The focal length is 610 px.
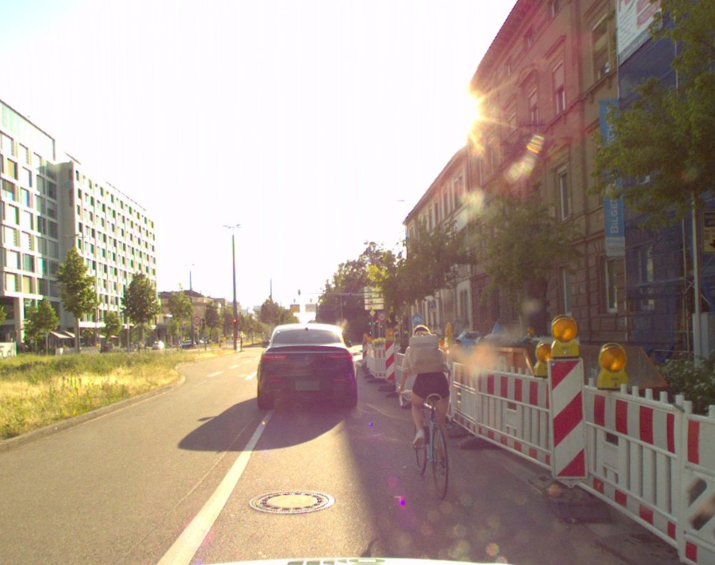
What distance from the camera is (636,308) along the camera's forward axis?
18.7 m

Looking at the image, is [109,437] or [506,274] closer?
[109,437]

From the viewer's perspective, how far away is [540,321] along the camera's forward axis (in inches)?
1081

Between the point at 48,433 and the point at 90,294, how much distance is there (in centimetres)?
1932

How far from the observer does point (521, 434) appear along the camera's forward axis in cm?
677

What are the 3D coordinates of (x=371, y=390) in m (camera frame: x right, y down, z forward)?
(0.31, 2.84, 15.98)

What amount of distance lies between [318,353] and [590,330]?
44.3ft

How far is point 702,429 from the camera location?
3.69 metres

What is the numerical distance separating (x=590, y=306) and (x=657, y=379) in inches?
534

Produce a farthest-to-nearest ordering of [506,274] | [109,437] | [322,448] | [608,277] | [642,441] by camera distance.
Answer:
1. [608,277]
2. [506,274]
3. [109,437]
4. [322,448]
5. [642,441]

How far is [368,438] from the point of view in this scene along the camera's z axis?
8634mm

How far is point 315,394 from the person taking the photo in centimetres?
1159

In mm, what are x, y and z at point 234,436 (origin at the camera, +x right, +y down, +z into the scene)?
(-1845, 2272, 8845)

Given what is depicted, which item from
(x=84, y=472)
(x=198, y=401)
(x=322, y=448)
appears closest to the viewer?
(x=84, y=472)

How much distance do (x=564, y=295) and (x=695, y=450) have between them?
21.3 meters

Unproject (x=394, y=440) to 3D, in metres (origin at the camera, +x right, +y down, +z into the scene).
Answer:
(0.50, 2.21, 8.48)

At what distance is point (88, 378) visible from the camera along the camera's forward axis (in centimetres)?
1648

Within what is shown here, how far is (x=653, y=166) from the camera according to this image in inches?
371

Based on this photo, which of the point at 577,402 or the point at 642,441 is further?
the point at 577,402

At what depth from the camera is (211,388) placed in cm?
1677

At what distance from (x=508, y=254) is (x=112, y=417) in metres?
10.9

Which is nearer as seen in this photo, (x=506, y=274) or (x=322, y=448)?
(x=322, y=448)

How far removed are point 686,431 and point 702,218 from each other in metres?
8.21
